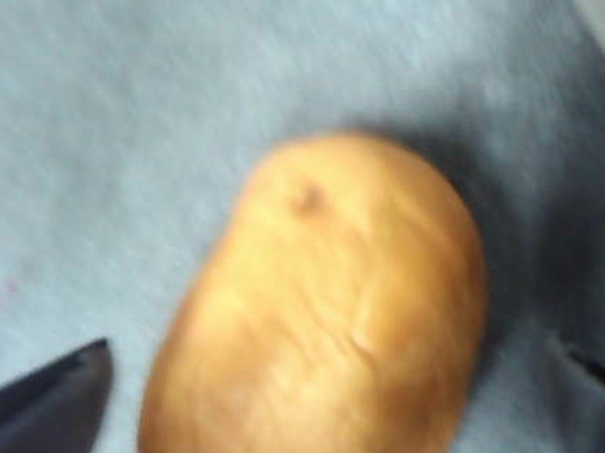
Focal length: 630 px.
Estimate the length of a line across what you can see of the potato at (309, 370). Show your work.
True span ≈ 5.6 cm
Edge pixels: (169, 330), (463, 414)
Apparent span = √((463 - 169)² + (414 - 330)²) = 306 px
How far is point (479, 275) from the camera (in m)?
0.12
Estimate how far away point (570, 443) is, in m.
0.12
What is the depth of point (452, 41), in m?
0.15
